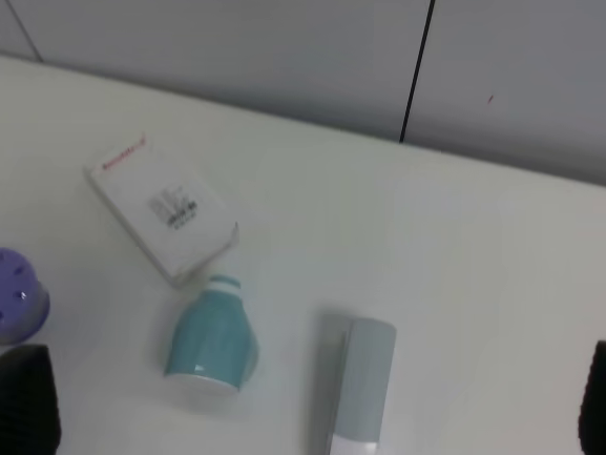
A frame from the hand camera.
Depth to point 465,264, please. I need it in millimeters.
594
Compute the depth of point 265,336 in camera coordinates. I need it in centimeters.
56.5
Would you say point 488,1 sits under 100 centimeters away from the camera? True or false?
True.
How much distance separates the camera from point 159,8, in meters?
0.591
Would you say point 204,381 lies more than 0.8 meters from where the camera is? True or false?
False.
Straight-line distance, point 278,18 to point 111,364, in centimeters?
33.8
